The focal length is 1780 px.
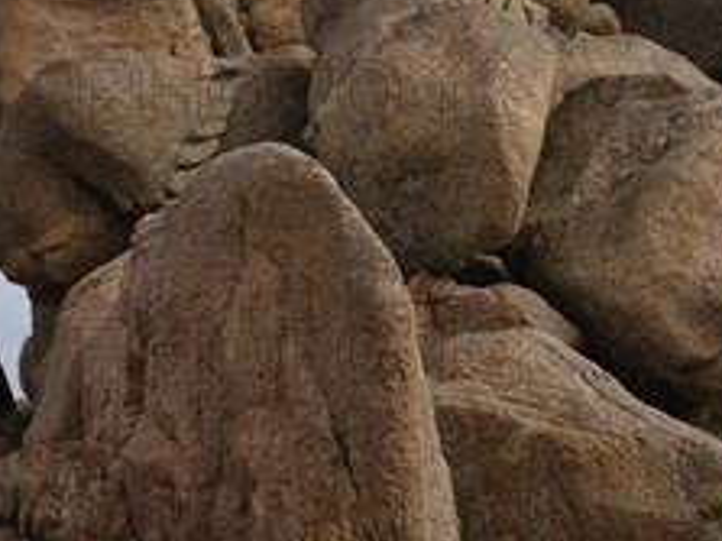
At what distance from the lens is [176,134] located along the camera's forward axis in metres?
14.1

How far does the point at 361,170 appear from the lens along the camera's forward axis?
40.4 feet

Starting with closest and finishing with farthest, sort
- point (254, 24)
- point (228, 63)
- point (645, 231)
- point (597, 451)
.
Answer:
point (597, 451)
point (645, 231)
point (228, 63)
point (254, 24)

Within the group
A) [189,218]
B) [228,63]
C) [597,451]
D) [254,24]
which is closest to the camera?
[189,218]

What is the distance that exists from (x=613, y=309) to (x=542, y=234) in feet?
2.79

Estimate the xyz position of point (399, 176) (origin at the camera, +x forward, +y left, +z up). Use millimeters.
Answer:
(12230, -267, 646)

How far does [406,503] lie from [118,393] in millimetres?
1972

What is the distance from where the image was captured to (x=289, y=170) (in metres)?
8.10

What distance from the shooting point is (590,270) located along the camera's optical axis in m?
12.4

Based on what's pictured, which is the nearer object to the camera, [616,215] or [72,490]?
[72,490]

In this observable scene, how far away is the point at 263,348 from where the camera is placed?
812 cm

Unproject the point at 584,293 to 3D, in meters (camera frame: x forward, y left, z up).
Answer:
(12.45, -1.56, -0.16)

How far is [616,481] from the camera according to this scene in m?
10.1

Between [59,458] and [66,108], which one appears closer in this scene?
[59,458]

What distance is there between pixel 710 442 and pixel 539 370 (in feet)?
3.55

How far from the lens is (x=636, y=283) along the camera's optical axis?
482 inches

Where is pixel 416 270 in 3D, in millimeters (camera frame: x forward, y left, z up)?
(12403, -383, 2)

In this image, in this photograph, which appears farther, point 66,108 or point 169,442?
point 66,108

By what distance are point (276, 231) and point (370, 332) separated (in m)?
0.75

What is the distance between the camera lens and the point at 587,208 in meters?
12.7

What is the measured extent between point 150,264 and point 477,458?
2.38 meters

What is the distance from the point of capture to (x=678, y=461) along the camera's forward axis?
33.7 feet

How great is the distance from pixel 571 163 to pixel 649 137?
0.66 m
